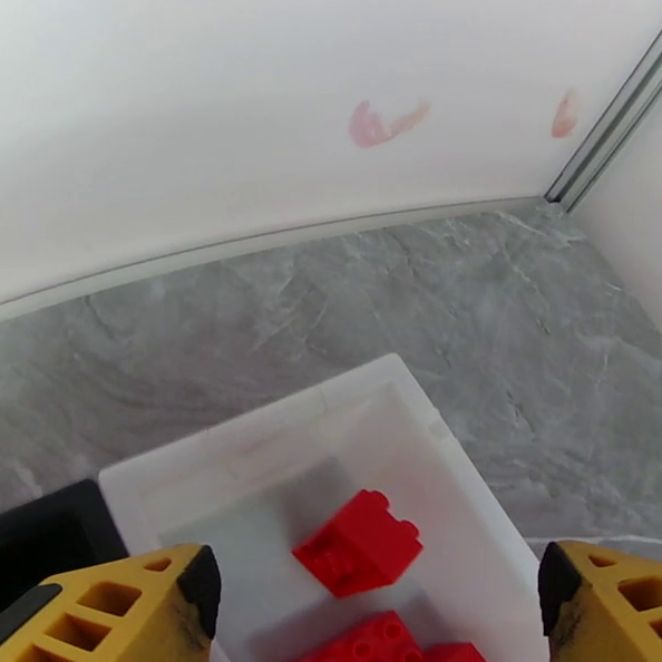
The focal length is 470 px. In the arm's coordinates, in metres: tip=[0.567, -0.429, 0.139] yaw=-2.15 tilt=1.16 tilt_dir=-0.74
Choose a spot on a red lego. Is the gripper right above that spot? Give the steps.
Red lego: pixel (362, 549)
Going straight down, the gripper lands at: (288, 603)
Offset right in the image ≈ 0.013 m
Offset up in the image ≈ 0.016 m
Image right, in the arm's axes = (cos(yaw), sin(yaw)) = (cos(-2.15), sin(-2.15)) = (-0.547, -0.837)
Image up, in the arm's axes = (-sin(yaw), cos(yaw)) = (0.837, -0.547)
Move = offset right × image right + offset up × image up = 0.013 × (-0.547, -0.837) + 0.016 × (0.837, -0.547) = (0.006, -0.020) m
Goal = tip + move = (0.567, -0.429) + (0.006, -0.020) = (0.573, -0.449) m
Length of the move = √(0.006² + (-0.020)²) = 0.021 m
Lined up (within 0.02 m)? 0.021 ≥ 0.02, so no
